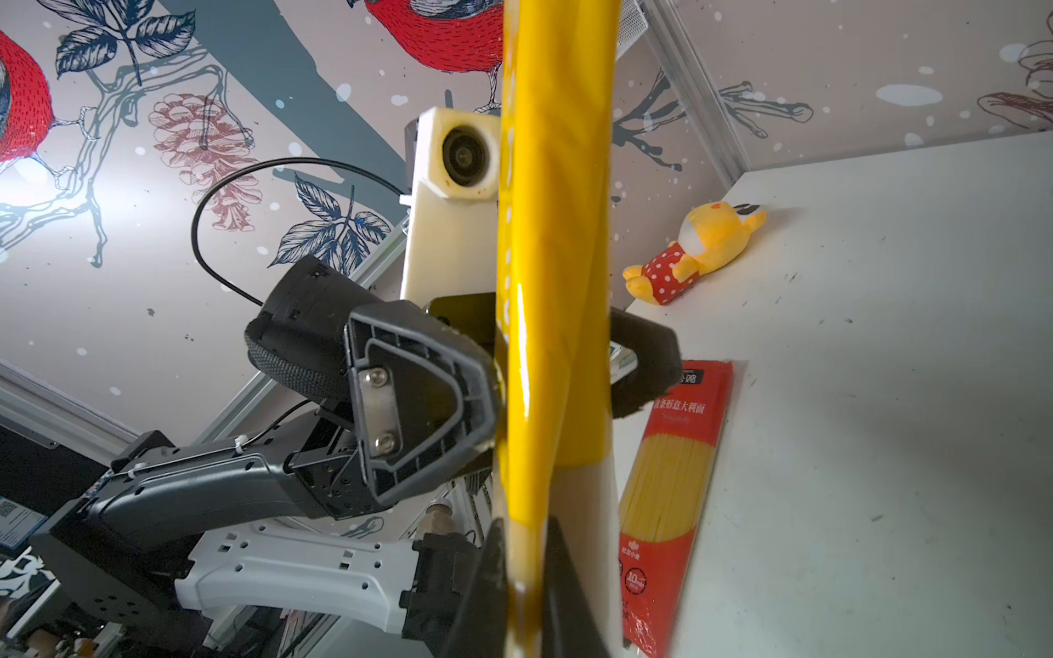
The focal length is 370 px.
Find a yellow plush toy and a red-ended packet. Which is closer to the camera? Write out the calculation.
Yellow plush toy: pixel (718, 227), depth ≈ 52.4 cm
Red-ended packet: pixel (663, 497), depth ≈ 37.9 cm
Compare the depths: 37.9 < 52.4
Closer to the camera: red-ended packet
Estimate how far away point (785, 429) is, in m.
0.363
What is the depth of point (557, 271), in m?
0.071
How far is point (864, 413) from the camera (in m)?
0.327
